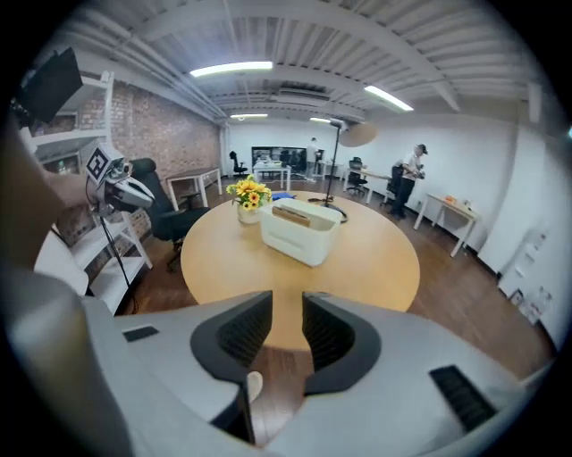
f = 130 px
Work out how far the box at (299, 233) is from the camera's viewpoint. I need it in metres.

0.305 metres

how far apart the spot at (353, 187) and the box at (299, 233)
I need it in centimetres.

425.7 centimetres

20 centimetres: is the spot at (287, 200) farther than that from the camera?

yep

